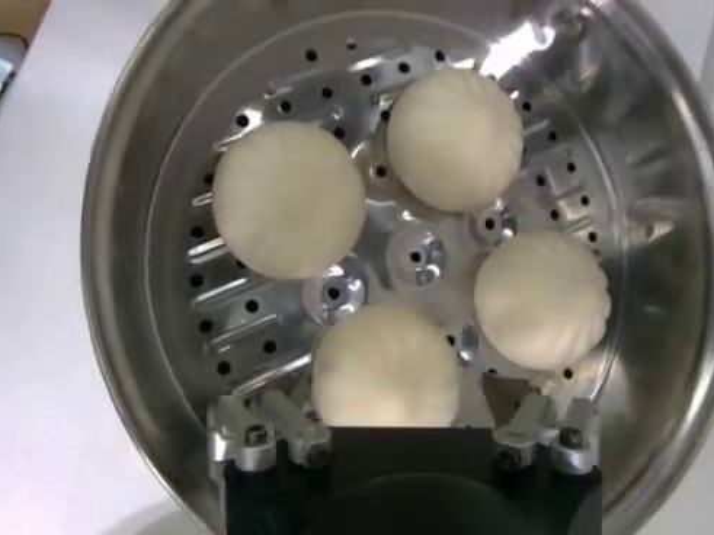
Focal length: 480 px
Order point (x=294, y=147) and point (x=541, y=464) by distance to the camera: which is closest?
Answer: Looks like point (x=541, y=464).
please estimate depth for point (x=194, y=285)
Answer: 24.6 cm.
Say which is more distant from the camera: point (x=13, y=300) or point (x=192, y=240).
Answer: I'd go with point (x=13, y=300).
Could you work out the distance between point (x=13, y=300) and point (x=294, y=147)?
Answer: It comes to 27.7 cm.
